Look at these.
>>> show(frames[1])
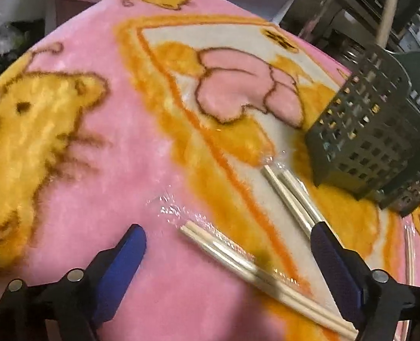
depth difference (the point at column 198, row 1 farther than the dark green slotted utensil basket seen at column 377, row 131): 25.1 cm
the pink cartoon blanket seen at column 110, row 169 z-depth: 12.7 cm
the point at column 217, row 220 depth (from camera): 13.5 cm
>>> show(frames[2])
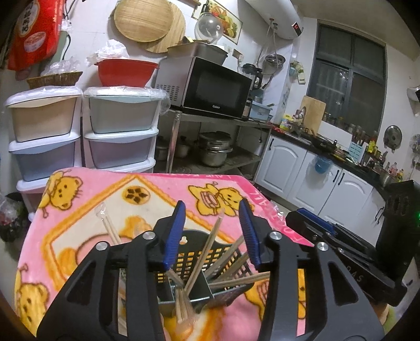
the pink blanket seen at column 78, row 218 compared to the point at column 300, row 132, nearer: the pink blanket seen at column 78, row 218
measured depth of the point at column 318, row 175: 131.6 cm
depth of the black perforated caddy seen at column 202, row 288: 17.8 cm
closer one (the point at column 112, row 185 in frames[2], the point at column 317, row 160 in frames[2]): the point at column 112, row 185 in frames[2]
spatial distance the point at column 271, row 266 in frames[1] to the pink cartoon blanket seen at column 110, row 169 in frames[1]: 11.0 cm
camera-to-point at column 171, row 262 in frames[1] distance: 11.1 cm
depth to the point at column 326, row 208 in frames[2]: 129.4 cm
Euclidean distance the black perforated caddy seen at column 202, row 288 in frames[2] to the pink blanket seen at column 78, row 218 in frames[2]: 34.5 cm
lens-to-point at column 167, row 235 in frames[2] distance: 8.2 cm
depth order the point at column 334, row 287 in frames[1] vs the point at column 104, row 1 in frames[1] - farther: the point at column 104, row 1 in frames[1]
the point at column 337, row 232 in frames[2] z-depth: 13.8 cm
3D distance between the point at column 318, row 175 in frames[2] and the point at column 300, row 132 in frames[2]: 62.8 cm
